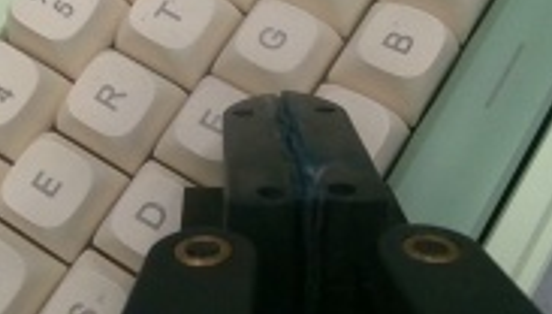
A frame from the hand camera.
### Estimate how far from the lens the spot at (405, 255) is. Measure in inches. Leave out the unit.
3.0

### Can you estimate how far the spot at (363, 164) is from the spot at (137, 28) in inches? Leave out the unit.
2.1

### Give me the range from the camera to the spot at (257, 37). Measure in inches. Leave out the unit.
4.6

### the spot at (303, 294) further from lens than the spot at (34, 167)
No

